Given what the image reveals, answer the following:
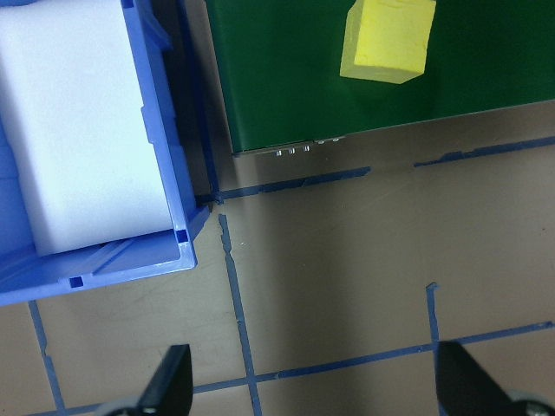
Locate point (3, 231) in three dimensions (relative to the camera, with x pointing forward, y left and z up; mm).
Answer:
(392, 272, -23)

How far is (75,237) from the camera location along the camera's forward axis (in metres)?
0.436

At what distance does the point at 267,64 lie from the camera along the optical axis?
15.03 inches

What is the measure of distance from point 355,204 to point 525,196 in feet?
0.679

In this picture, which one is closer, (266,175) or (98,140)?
(98,140)

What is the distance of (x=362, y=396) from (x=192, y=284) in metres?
0.264

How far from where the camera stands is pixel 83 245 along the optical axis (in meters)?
0.438

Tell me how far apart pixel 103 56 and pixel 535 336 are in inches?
24.11

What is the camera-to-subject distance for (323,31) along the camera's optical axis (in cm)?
37.9

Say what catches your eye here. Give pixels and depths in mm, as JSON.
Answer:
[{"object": "yellow block", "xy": [388, 40], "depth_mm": 328}]

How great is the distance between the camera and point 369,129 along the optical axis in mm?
396

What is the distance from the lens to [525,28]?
1.262 ft

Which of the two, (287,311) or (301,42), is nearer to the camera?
(301,42)

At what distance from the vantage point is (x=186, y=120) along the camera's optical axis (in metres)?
0.456

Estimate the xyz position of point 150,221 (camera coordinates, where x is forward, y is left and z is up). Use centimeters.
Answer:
(43.9, 14.3, -1.4)

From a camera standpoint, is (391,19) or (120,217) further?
(120,217)

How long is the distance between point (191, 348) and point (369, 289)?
234mm

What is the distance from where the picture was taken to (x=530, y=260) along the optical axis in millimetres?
500
